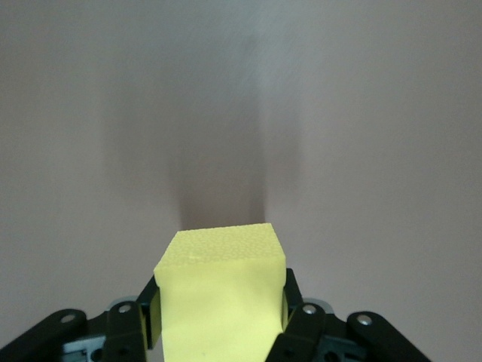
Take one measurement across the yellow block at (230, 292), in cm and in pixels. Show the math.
Physical size ≈ 5.8 cm
Endpoints: (160, 292), (283, 292)
Apparent size = 283 - 160 = 123 px
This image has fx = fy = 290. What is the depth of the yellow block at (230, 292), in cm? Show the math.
Depth = focal length · physical size / apparent size = 290 · 5.8 / 123 = 13.7 cm
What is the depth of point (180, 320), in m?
0.14
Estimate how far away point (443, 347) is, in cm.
23.1
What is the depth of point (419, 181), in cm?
22.2
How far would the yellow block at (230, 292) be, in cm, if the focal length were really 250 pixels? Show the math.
Depth = focal length · physical size / apparent size = 250 · 5.8 / 123 = 11.8 cm
